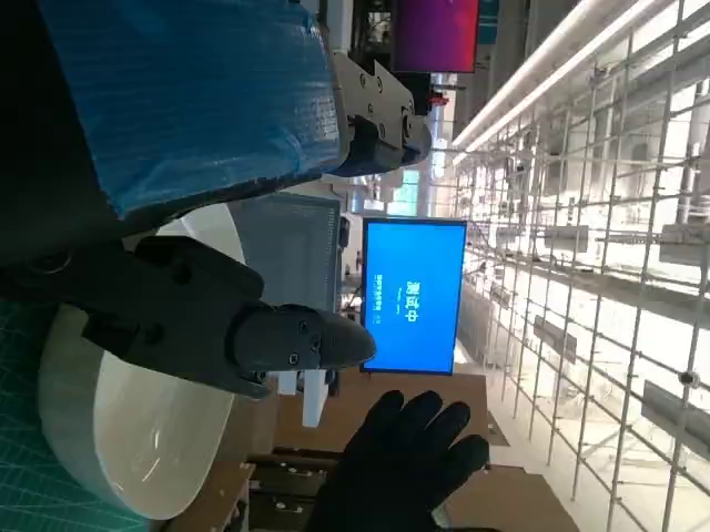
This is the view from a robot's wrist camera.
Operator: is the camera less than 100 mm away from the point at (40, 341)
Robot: no
